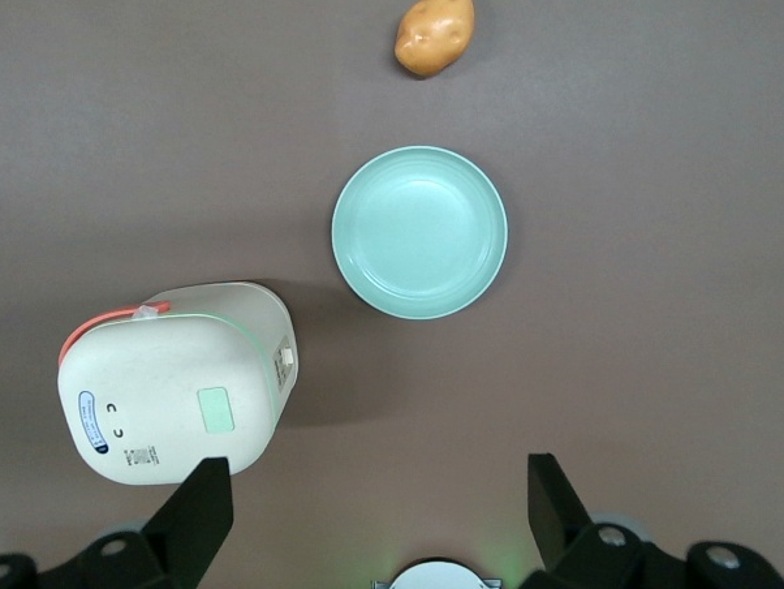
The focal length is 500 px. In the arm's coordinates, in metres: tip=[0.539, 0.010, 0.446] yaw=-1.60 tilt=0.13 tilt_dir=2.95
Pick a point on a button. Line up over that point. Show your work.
Button: at (215, 405)
Where the gripper would land: (416, 226)
Error right in the image ≈ -0.179 m
Error up in the image ≈ -0.131 m
Image right, in the arm's axes = (cos(yaw), sin(yaw)) = (cos(-1.60), sin(-1.60)) = (-0.029, -1.000)
Image up, in the arm's axes = (-sin(yaw), cos(yaw)) = (1.000, -0.029)
Move = error right · image right + error up · image up = -0.179 · (-0.029, -1.000) + (-0.131) · (1.000, -0.029) = (-0.126, 0.183) m
Goal = tip + move = (0.539, 0.010) + (-0.126, 0.183) = (0.413, 0.193) m
Length of the move = √((-0.126)² + 0.183²) = 0.222 m
Lined up to begin with (within 0.02 m)? 0.222 ≥ 0.02, so no
